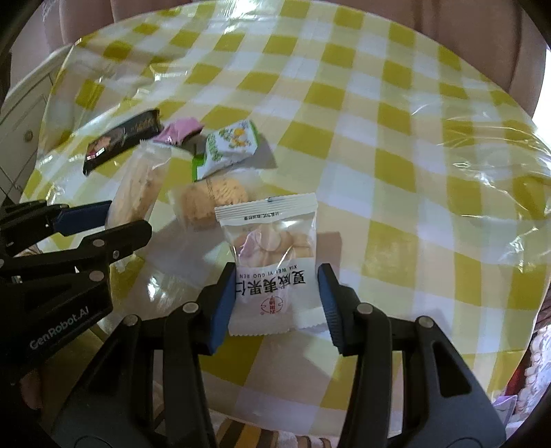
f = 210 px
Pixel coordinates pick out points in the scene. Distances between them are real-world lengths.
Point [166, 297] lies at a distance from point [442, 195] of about 0.31 m.
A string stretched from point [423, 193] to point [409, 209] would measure 0.04 m.
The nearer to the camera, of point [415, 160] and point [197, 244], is point [197, 244].
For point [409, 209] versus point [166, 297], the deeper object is point [409, 209].
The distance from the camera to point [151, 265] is 0.15 m.
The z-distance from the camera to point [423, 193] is 0.20 m.
